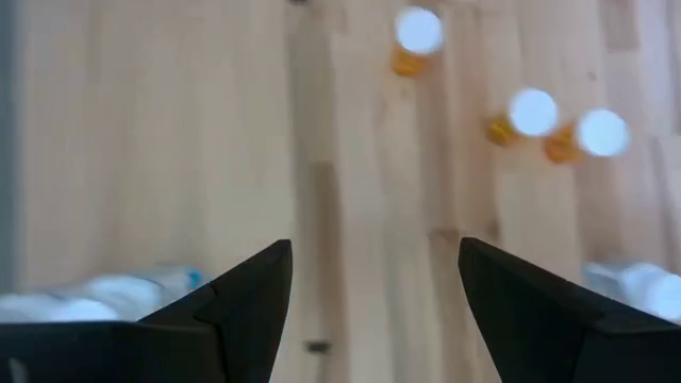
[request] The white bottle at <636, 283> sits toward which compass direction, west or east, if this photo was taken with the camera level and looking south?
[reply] west
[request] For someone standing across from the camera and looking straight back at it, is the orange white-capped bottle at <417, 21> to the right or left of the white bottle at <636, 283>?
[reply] right
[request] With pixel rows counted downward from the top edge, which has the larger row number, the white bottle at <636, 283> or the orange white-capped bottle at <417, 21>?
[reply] the white bottle
